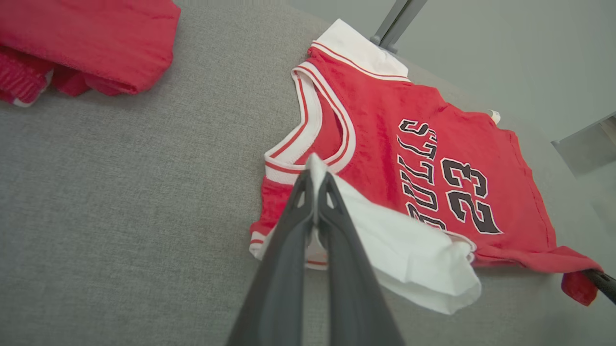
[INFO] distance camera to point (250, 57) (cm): 27
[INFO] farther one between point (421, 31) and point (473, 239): point (421, 31)
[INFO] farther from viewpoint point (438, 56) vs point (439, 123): point (438, 56)
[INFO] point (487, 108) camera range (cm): 49
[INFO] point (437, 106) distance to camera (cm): 34
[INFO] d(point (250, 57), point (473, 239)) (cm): 33
